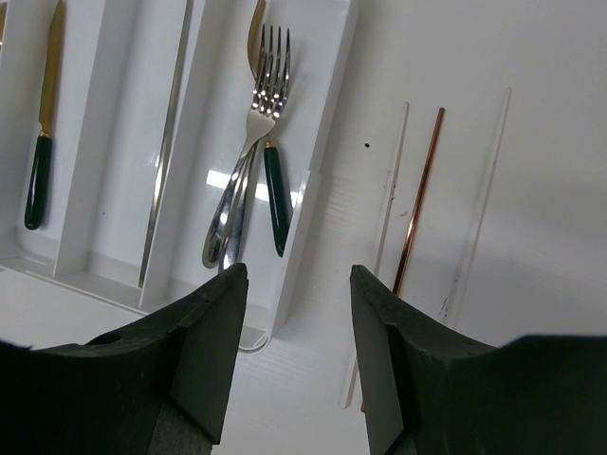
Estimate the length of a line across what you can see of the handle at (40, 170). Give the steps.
Actual size ≈ 8.2 cm
Endpoints: (32, 230), (46, 136)
Size in pixels = √((46 - 32)² + (230 - 136)²) = 95 px
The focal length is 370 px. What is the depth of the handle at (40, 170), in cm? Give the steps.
Distance from the camera = focal length · actual size / size in pixels = 370 · 8.2 / 95 = 31.9 cm
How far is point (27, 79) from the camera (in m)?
0.309
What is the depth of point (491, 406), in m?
0.039
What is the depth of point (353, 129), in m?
0.273
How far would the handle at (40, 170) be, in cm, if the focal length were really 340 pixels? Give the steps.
Distance from the camera = focal length · actual size / size in pixels = 340 · 8.2 / 95 = 29.3 cm
